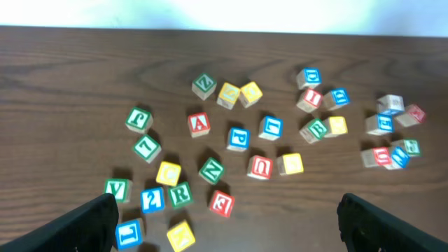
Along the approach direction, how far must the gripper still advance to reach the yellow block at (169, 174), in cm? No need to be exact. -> 19 centimetres.
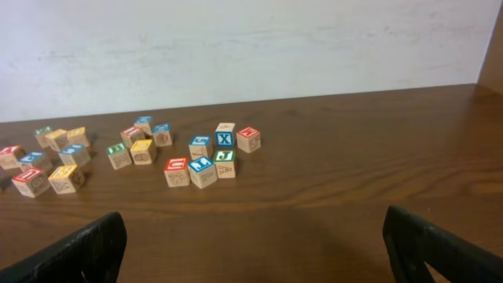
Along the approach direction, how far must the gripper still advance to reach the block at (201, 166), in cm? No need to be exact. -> 24 centimetres.
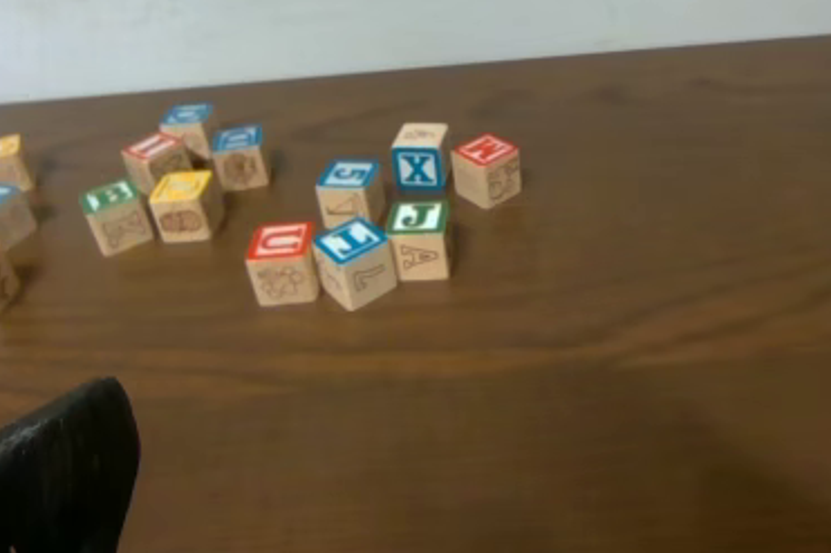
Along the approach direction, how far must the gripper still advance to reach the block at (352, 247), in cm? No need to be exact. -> 24 centimetres.
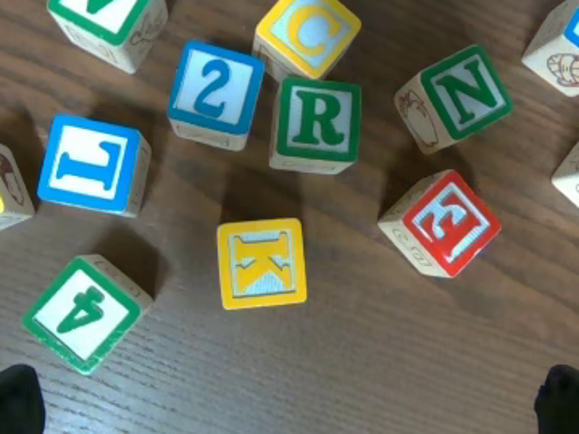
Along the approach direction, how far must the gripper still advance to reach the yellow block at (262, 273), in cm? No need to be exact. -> 9 centimetres.
